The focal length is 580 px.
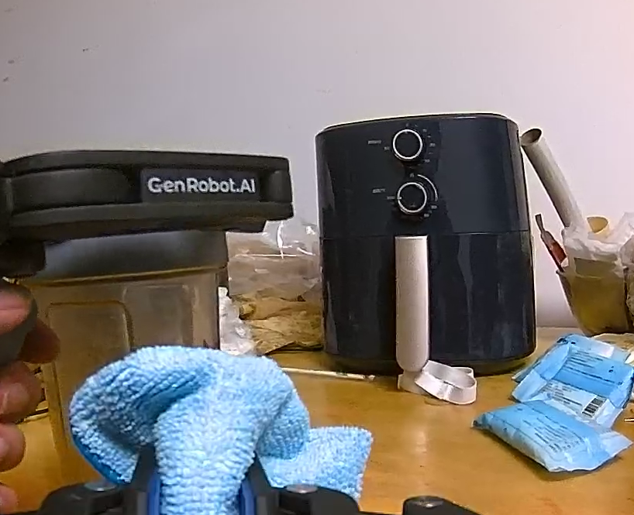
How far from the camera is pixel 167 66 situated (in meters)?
1.185

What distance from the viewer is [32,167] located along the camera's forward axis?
0.127 metres

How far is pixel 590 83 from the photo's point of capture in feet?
3.107

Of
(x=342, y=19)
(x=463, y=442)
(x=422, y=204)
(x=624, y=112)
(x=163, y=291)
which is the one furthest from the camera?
(x=342, y=19)

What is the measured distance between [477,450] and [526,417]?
0.151 ft

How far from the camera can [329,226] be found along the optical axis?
26.76 inches

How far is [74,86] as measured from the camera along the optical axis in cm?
125.6

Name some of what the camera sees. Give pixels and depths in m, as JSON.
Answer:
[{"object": "dark air fryer", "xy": [422, 241], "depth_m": 0.565}, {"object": "bunched light blue cloth", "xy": [190, 411], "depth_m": 0.115}]

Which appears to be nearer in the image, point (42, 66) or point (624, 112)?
point (624, 112)

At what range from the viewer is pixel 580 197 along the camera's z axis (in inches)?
38.18

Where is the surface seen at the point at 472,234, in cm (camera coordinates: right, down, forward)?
(16.9, -2.7, 60.8)

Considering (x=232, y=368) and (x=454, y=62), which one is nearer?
(x=232, y=368)

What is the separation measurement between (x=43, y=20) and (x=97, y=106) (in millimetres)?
323

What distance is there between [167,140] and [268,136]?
0.759ft

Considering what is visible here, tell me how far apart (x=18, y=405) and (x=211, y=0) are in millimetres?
1171

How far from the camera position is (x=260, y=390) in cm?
12.6

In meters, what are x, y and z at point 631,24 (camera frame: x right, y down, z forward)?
(0.615, -0.447, 0.910)

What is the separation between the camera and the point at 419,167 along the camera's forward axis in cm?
60.6
